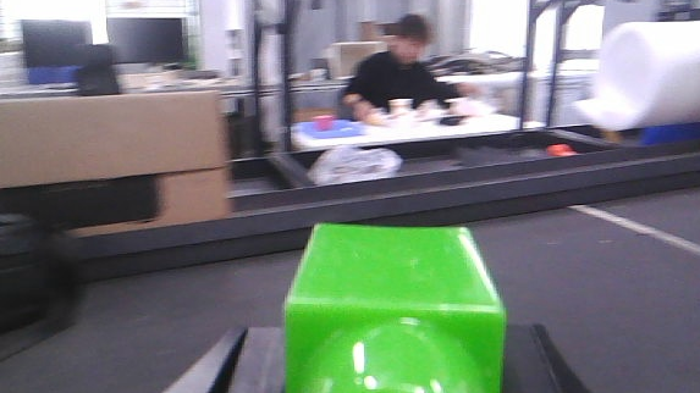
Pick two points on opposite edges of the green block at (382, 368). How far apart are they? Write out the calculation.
Actual span ≈ 3.3 cm
Edges: (286, 368), (499, 369)
Span in the image = √((499 - 286)² + (369 - 368)²) = 213 px
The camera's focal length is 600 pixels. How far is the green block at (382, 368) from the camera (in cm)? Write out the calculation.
Distance from the camera = focal length · actual span / span in the image = 600 · 3.3 / 213 = 9.3 cm
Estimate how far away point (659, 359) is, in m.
0.752
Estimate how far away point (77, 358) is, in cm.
77.0
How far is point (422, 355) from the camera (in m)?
0.087
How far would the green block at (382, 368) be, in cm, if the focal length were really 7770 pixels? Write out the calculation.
Distance from the camera = focal length · actual span / span in the image = 7770 · 3.3 / 213 = 120.4 cm
